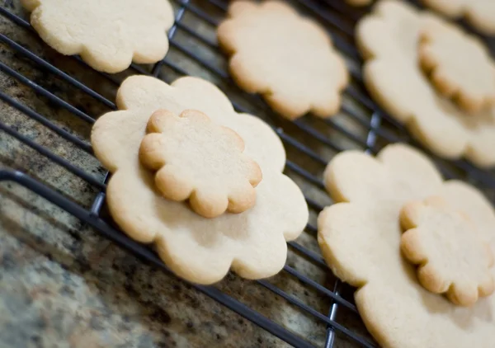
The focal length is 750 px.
The depth at the cookie at 177,219 is 25 cm.
The pale cookie center at 200,162 and the surface at 277,52 differ in depth, and the closer of them is the pale cookie center at 200,162.
The range from the camera to the surface at 280,207 is 27 cm.
Relative to the surface at 371,284, the surface at 283,39 is further back by 6 cm.
